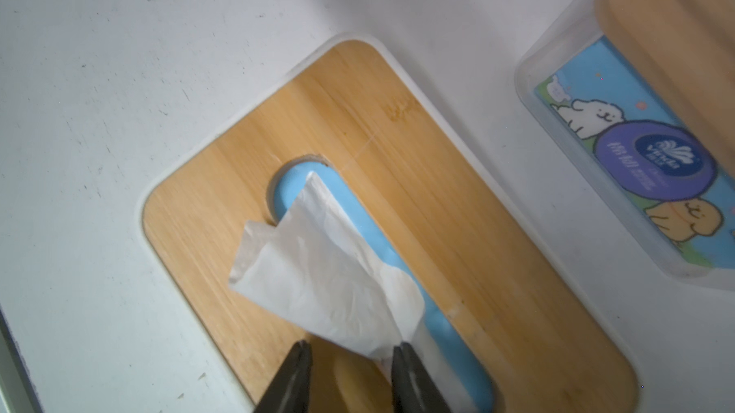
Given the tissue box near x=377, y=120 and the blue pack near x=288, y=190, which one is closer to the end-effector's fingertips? The blue pack
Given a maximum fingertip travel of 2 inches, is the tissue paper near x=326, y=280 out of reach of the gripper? No
